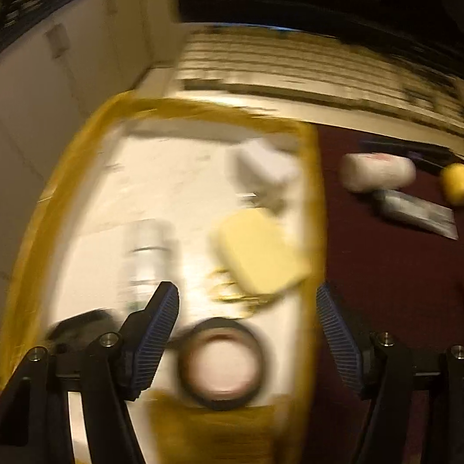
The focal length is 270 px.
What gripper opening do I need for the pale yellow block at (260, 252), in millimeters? ~45 millimeters
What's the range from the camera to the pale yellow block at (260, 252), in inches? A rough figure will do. ~7 inches
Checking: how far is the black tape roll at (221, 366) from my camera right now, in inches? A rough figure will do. ~6 inches
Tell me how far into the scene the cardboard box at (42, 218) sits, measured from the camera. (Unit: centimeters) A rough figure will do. ~15 centimeters
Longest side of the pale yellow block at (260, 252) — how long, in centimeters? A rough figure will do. ~6 centimeters
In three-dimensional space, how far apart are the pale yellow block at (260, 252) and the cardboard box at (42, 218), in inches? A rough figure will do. ~6 inches
